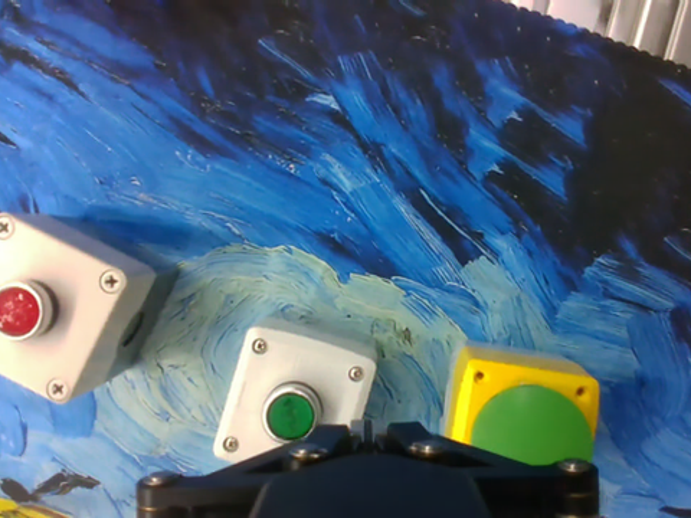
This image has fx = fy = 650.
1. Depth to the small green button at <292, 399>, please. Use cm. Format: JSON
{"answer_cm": 32.4}
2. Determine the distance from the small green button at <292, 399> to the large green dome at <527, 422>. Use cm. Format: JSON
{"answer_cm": 11.6}
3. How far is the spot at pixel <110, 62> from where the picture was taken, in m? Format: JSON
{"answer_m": 0.407}
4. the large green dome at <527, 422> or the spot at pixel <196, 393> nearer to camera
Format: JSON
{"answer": "large green dome at <527, 422>"}
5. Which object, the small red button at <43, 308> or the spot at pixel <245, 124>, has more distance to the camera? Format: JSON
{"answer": "spot at pixel <245, 124>"}
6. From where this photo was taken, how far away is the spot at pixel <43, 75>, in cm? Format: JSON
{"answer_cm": 41.0}
